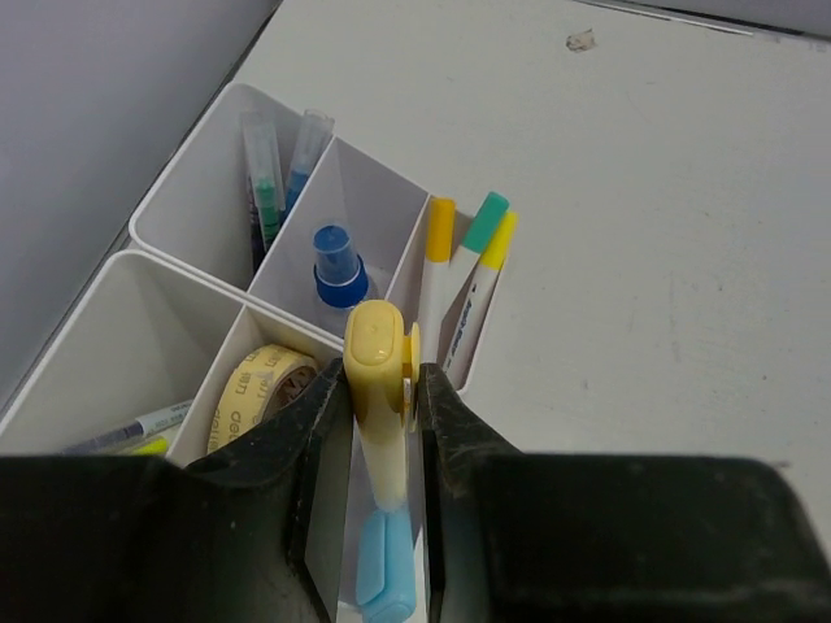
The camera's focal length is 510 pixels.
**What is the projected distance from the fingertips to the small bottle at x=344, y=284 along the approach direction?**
65 millimeters

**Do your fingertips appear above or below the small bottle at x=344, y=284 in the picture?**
below

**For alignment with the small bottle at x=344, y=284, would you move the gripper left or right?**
left

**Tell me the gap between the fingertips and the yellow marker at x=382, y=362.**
27 millimeters

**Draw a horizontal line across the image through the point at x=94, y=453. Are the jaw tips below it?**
no

